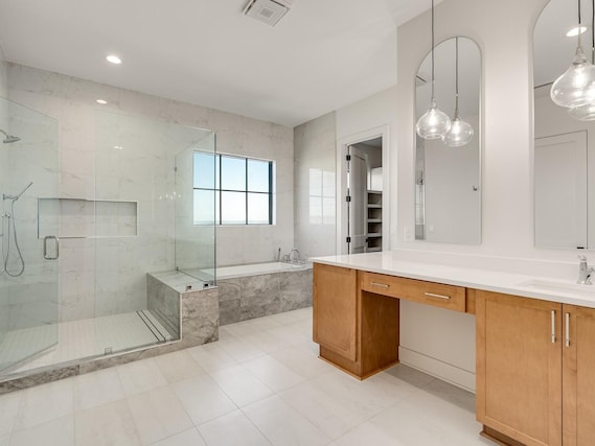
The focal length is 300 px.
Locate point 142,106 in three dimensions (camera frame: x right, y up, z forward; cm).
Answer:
(-192, 145, 372)

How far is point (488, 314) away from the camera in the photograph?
1.58m

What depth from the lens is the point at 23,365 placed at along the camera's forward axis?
2289 mm

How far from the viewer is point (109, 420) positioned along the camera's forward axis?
70.2 inches

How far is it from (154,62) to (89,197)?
166 cm

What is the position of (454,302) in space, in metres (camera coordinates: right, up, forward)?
(0.88, -0.45, 1.71)

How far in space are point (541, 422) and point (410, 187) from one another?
1620 millimetres

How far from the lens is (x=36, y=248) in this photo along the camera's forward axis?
2732 mm

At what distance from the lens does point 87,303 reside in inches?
133

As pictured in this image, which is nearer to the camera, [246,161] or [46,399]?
[46,399]

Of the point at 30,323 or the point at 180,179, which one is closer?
the point at 30,323

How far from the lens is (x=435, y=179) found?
2339mm

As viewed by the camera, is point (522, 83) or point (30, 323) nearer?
point (522, 83)

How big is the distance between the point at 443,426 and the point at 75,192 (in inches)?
156

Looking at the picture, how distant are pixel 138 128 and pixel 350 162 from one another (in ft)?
8.93

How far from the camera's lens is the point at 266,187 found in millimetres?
4965

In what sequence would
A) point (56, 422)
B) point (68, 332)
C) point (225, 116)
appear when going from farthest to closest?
point (225, 116) → point (68, 332) → point (56, 422)

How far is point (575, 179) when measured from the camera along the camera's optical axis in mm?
1660

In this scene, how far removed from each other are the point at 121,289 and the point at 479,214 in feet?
12.0

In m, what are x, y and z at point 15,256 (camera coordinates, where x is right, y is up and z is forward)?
(-2.43, -0.29, 2.56)

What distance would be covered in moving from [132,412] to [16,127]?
2545 millimetres

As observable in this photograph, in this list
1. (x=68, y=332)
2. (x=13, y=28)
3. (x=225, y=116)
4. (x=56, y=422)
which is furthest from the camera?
(x=225, y=116)

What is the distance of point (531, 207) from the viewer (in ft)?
5.95
